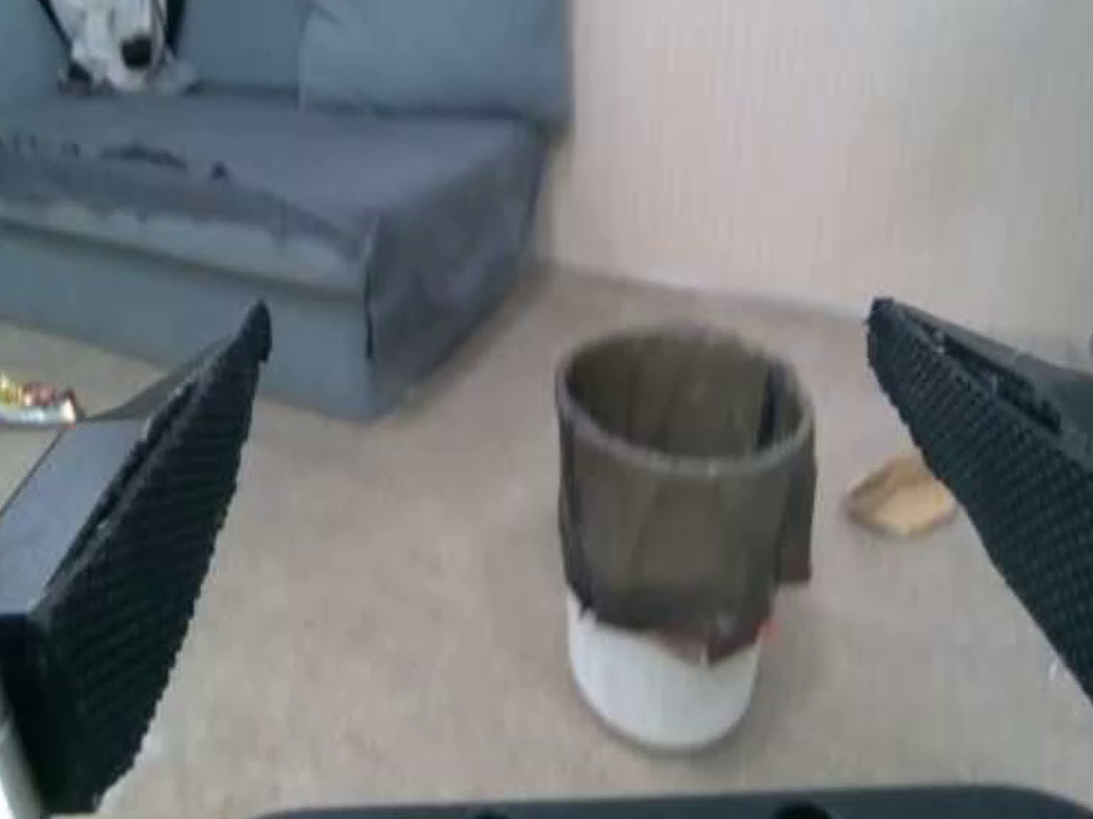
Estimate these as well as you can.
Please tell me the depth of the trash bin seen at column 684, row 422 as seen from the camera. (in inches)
33.3 inches.
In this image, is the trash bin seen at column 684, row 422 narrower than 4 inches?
Nope.
